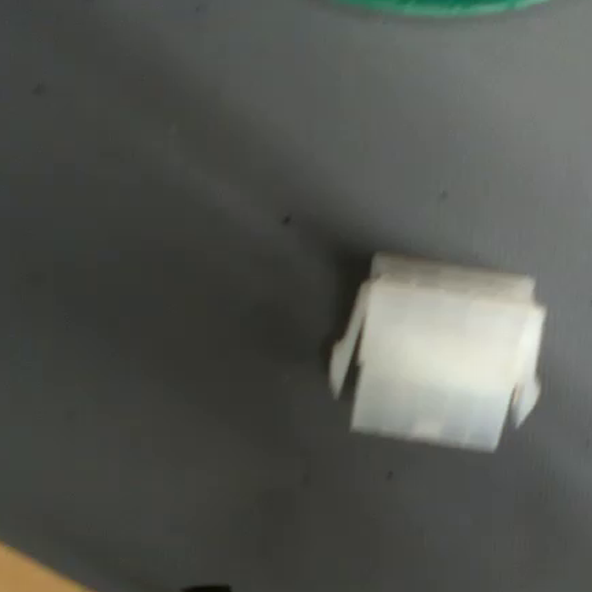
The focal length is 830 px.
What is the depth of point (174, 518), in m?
0.145
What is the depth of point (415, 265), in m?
0.123
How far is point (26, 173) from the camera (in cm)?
11.9
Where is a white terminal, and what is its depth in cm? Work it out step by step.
Position in the image: (437, 350)
Edges: (338, 337), (536, 368)
Span in pixels = √((536 - 338)² + (368 - 337)²) = 200 px
Real span ≈ 3.0 cm
Depth = focal length × real span / span in pixels = 830 × 3.0 / 200 = 12.4 cm
